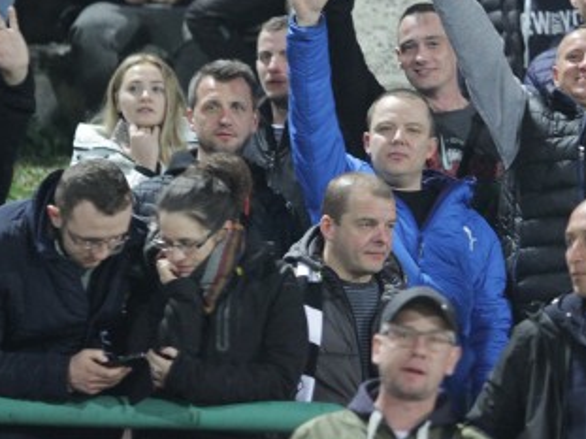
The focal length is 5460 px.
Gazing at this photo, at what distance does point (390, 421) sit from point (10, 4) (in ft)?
30.5

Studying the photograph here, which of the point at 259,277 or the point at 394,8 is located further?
the point at 394,8

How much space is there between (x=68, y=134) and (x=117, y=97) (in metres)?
6.33

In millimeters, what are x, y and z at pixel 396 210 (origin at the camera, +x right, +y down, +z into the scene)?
(341, -31, 17967)

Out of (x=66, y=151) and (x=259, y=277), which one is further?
(x=66, y=151)

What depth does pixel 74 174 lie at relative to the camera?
1626cm

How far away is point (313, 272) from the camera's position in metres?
17.0

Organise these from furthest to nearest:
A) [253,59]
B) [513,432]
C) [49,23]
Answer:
[49,23] > [253,59] > [513,432]

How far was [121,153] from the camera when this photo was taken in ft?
65.3

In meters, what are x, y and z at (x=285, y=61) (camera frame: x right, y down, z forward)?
(-0.03, -0.59, 20.31)

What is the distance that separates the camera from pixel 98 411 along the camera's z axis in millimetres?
15975

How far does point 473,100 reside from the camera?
60.4ft

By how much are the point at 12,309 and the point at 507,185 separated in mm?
2755

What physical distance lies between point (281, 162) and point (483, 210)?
75 centimetres

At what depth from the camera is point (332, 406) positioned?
16.2 m

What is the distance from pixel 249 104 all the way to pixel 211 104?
18 centimetres

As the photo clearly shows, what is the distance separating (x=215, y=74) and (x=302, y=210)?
581 mm

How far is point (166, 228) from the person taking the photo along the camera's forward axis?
16.4 metres

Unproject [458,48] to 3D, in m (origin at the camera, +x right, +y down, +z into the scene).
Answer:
(0.56, -0.58, 18.32)

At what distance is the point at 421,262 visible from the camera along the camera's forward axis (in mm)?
17953

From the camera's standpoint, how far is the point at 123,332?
652 inches

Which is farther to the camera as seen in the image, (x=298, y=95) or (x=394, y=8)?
(x=394, y=8)

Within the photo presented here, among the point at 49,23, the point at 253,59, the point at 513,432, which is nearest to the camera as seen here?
the point at 513,432
